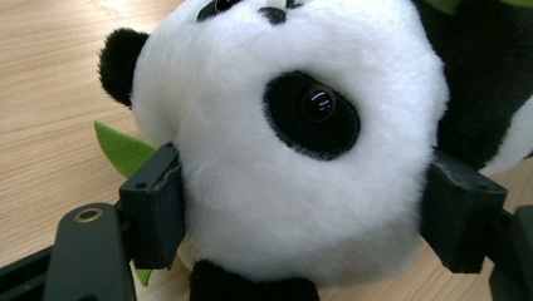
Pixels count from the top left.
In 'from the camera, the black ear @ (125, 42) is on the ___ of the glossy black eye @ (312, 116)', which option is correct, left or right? Left
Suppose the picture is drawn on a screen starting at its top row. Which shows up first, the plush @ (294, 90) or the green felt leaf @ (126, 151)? The plush
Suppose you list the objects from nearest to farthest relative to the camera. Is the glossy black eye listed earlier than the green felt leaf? Yes
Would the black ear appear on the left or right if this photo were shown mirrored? Right
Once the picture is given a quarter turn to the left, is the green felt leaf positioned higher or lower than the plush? Lower
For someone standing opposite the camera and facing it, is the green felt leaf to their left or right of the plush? Right
